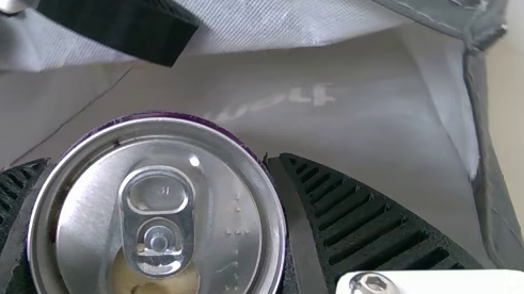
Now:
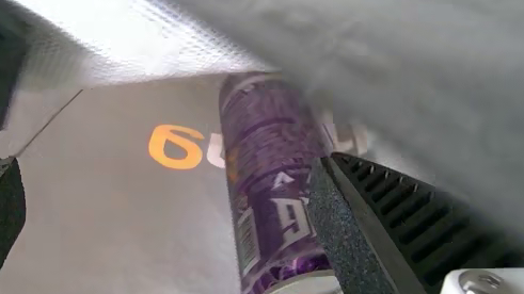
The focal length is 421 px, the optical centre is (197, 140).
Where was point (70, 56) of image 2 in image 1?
[209, 32]
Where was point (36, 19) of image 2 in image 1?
[196, 14]
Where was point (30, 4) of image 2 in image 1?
[195, 7]
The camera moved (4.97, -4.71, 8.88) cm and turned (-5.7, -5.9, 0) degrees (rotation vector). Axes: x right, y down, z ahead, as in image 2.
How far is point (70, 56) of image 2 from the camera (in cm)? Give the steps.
Same point in image 1: (209, 32)
Lens distortion: small
Corrected for the turn = (209, 32) rotated by (5.7, 5.9, 0) degrees = (254, -15)
Parallax in x = 254 − 70 = 184 px
Pixels from centre = 254 − 197 = 57 px
Depth = (focal length × move right − pixels from centre × move ahead) / parallax = (421 × 4.97 − 57 × 8.88) / 184 = (2092.37 − 506.16) / 184 = 1586.21 / 184 = 8.6 cm
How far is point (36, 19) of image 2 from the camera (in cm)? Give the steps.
Same point in image 1: (196, 14)
Lens distortion: small
Corrected for the turn = (196, 14) rotated by (5.7, 5.9, 0) degrees = (240, -34)
Parallax in x = 240 − 36 = 204 px
Pixels from centre = 240 − 197 = 43 px
Depth = (focal length × move right − pixels from centre × move ahead) / parallax = (421 × 4.97 − 43 × 8.88) / 204 = (2092.37 − 381.84) / 204 = 1710.53 / 204 = 8.4 cm
